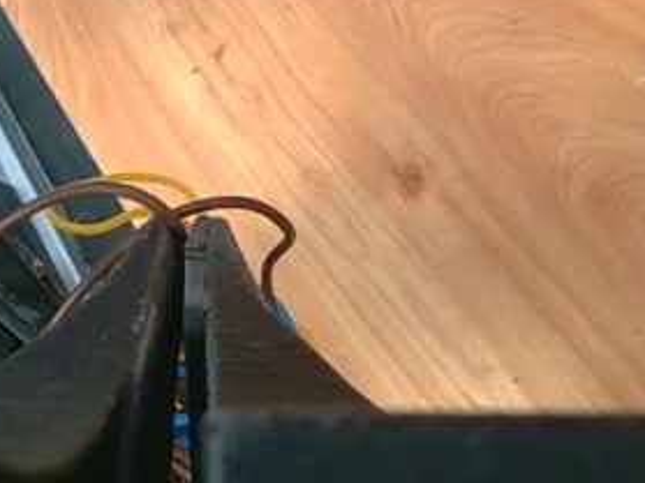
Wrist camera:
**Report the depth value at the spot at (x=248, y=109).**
Roughly 46.6 centimeters.

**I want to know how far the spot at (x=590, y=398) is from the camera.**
Roughly 35.5 centimeters.

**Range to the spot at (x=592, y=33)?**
Roughly 38.8 centimeters.

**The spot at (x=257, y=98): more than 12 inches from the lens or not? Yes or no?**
Yes.

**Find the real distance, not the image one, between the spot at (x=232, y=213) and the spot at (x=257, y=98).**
Roughly 5.7 centimeters.

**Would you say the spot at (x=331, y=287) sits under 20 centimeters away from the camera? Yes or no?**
No.

